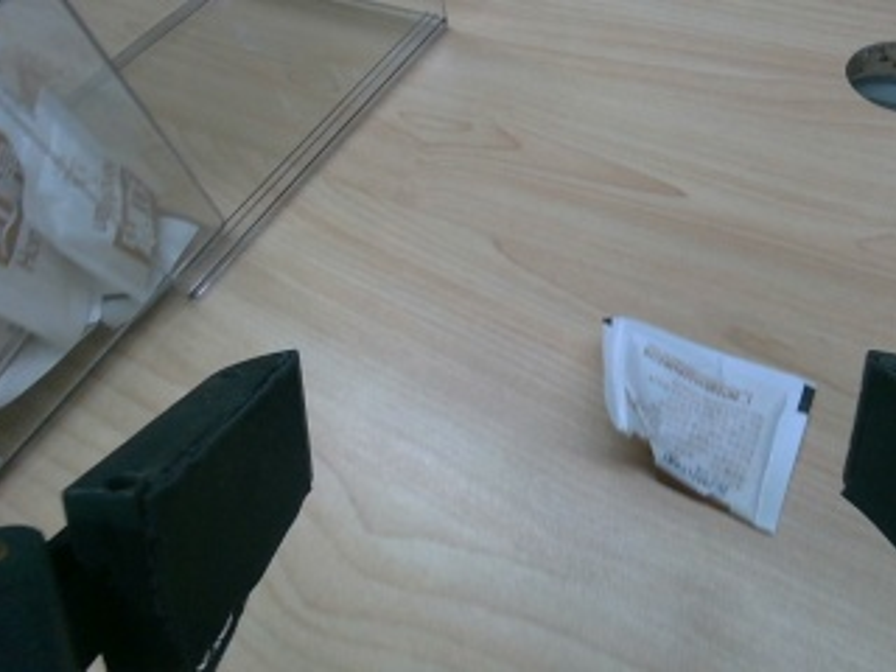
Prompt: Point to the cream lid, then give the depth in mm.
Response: Not in this picture

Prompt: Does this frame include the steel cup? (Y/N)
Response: N

